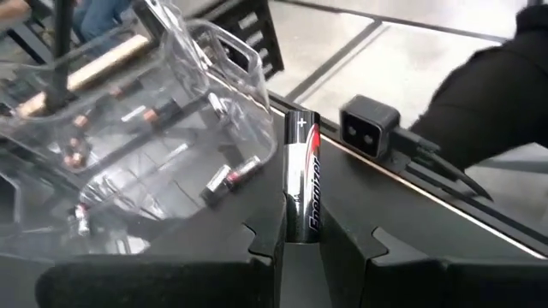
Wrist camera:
1. Looking at the battery at (303,174), how wide is it?
0.013 m.
2. How long is the battery at (303,174), measured along its longest visible side?
0.050 m.
3. From the camera, how far is the battery at (303,174)?
0.102 m.
